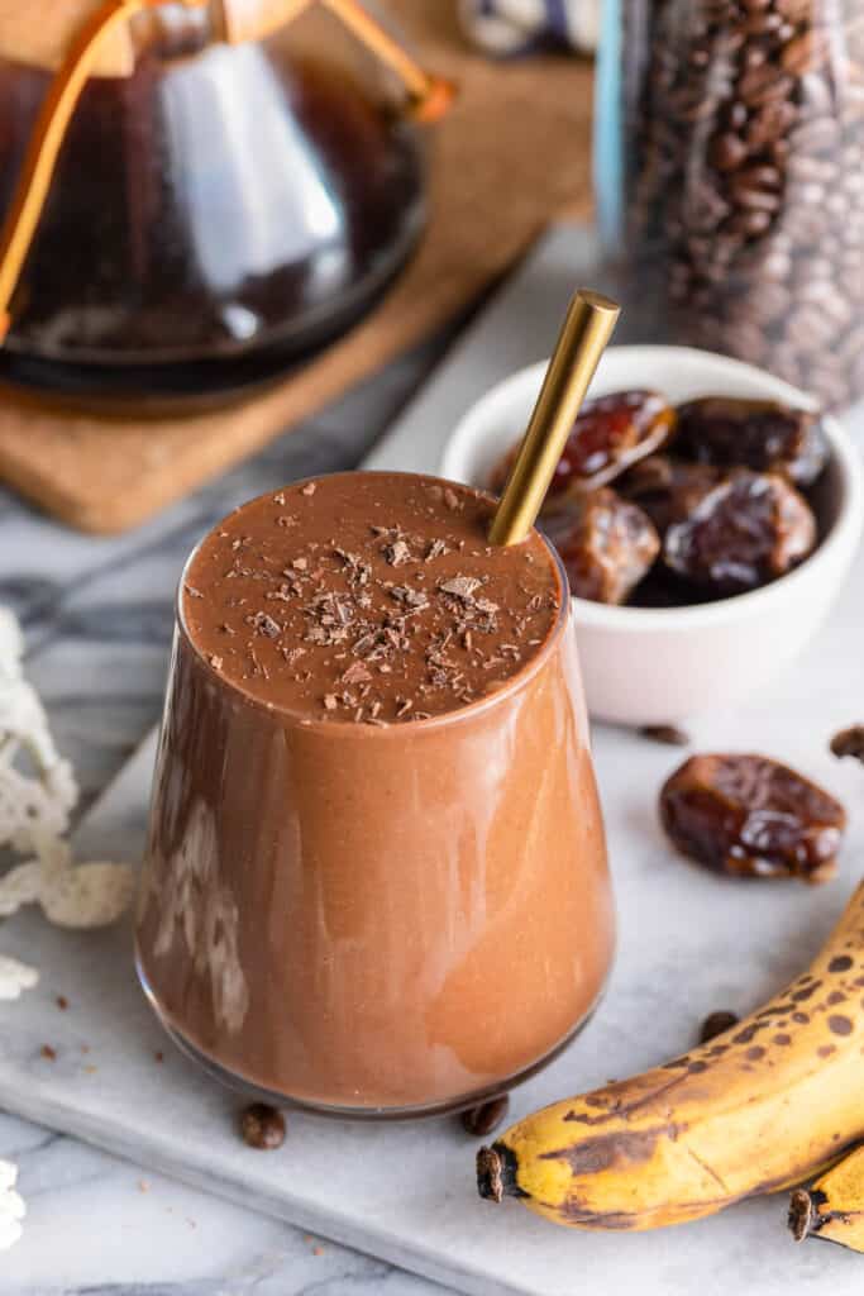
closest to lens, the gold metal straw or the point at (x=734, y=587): gold metal straw
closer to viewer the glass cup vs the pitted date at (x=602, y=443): glass cup
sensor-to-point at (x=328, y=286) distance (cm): 66.2
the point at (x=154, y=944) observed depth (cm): 52.0
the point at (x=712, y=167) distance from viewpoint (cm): 64.3
